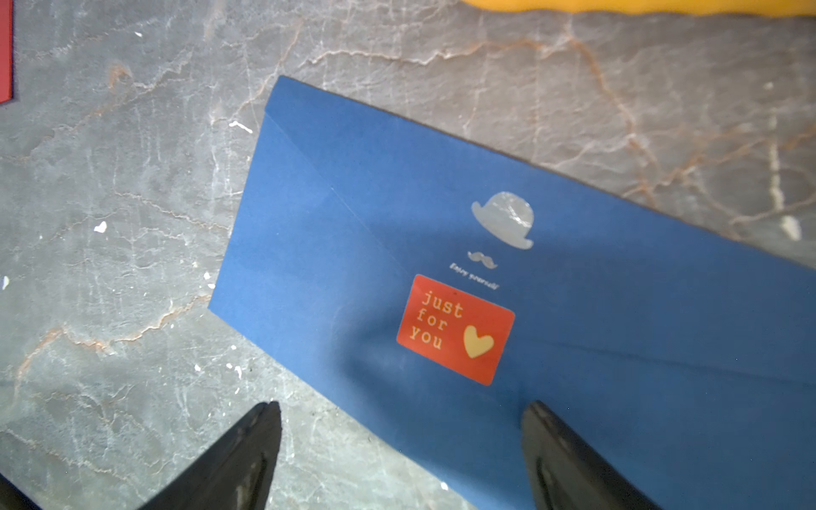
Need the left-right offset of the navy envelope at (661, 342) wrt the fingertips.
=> 7.8 cm right.
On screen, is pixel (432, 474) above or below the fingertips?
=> Below.
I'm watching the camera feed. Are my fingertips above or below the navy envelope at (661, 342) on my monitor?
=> Below.
